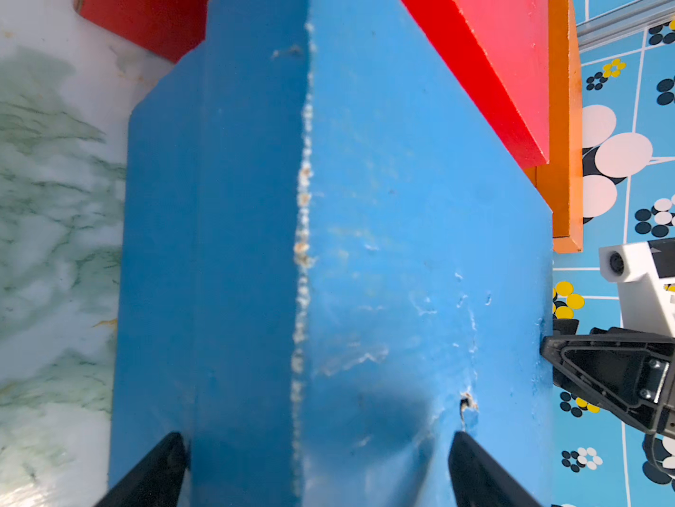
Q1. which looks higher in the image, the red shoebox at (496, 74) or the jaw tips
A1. The red shoebox at (496, 74) is higher in the image.

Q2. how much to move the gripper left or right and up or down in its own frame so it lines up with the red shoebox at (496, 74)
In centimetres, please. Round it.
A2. Shift 9 cm right and 10 cm up.

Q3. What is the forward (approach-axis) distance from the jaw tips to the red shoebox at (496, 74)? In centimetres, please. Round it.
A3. I'd say 12 cm.

